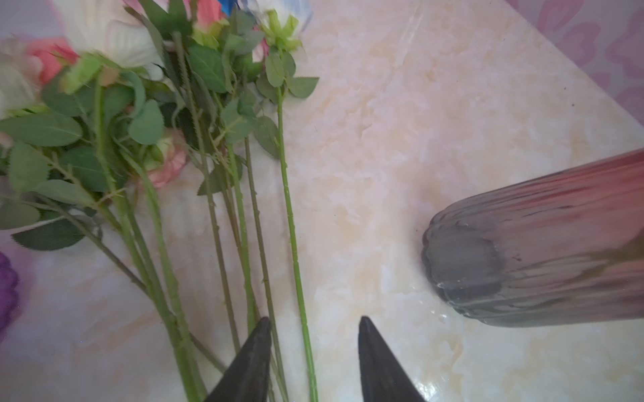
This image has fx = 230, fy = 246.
Prompt: If I wanted my jaws lined up with the long green stem at pixel (262, 260), how far would I slide sideways? No need to be exact. Answer in a sentence.
Response: The off-center distance of the long green stem at pixel (262, 260) from the gripper centerline is 2 inches to the left.

Prompt: How much space is there between your fingertips and the pink bloom at pixel (48, 49)? No need to be exact. Answer in a sentence.
Response: The distance from the fingertips to the pink bloom at pixel (48, 49) is 13 inches.

Prompt: Forward gap along the gripper's axis between gripper tips and the long green stem at pixel (262, 260)? No need to be exact. Answer in a sentence.
Response: The gripper's remaining advance to be level with the long green stem at pixel (262, 260) is 4 inches.

